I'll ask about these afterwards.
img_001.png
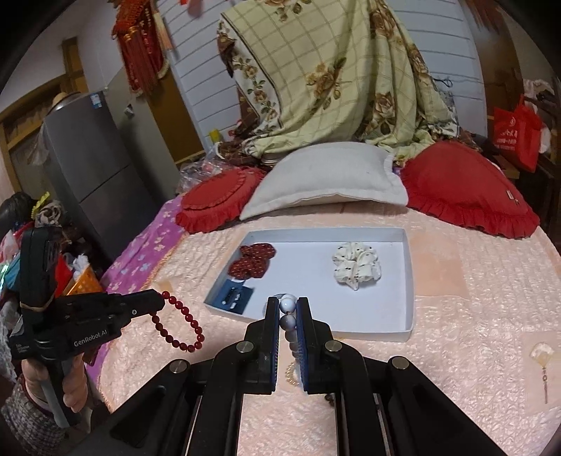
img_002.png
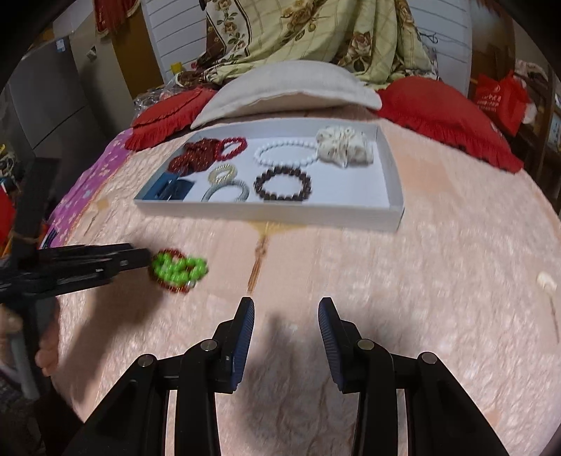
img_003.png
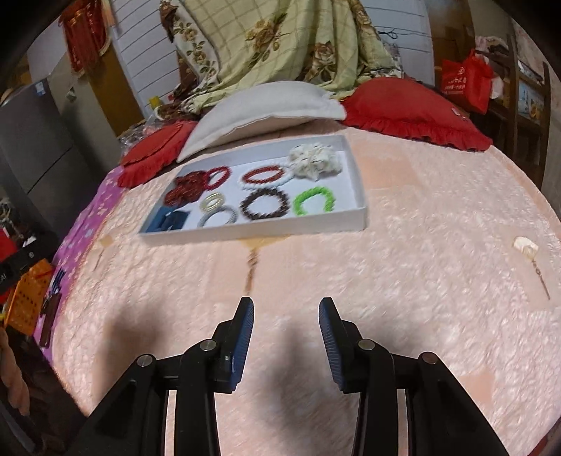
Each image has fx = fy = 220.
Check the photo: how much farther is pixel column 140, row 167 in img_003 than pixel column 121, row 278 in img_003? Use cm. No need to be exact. 20 cm
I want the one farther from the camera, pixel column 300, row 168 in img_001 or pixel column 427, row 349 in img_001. Pixel column 300, row 168 in img_001
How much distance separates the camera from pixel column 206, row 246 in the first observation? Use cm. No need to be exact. 56 cm
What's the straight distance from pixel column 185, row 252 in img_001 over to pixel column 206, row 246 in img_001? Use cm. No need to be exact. 7 cm
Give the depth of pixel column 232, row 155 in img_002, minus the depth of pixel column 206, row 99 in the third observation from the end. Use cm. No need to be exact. -73 cm
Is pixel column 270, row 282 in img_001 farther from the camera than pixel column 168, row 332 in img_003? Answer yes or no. Yes
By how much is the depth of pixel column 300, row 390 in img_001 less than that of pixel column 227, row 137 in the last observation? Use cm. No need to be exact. 22 cm
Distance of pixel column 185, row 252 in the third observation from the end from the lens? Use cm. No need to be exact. 57 cm
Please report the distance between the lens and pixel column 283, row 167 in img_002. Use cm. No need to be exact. 27 cm
